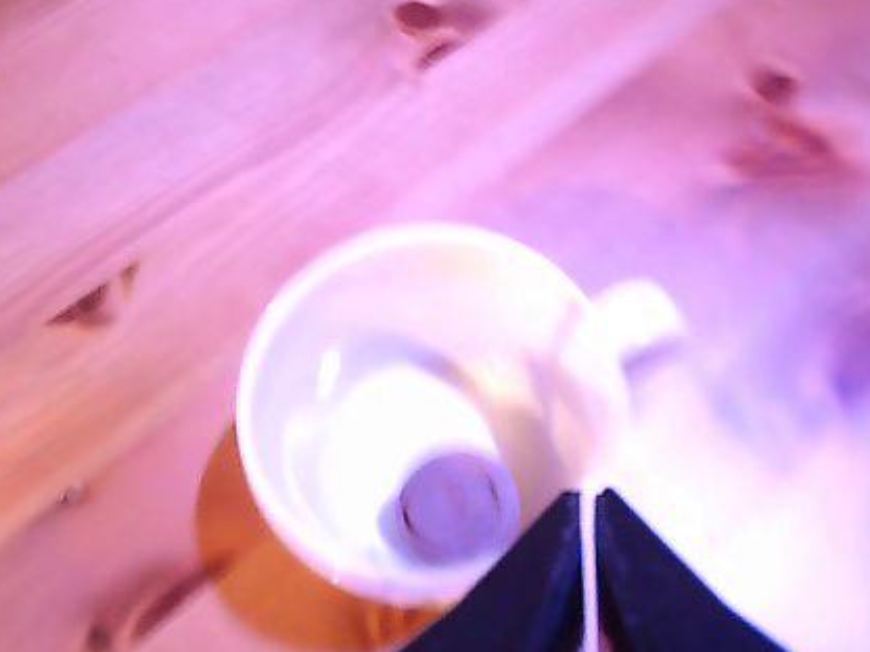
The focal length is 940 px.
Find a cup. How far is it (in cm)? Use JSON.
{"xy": [431, 377], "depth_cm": 27.9}
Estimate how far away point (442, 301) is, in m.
0.243
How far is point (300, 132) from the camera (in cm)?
31.4
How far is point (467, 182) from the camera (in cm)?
31.4
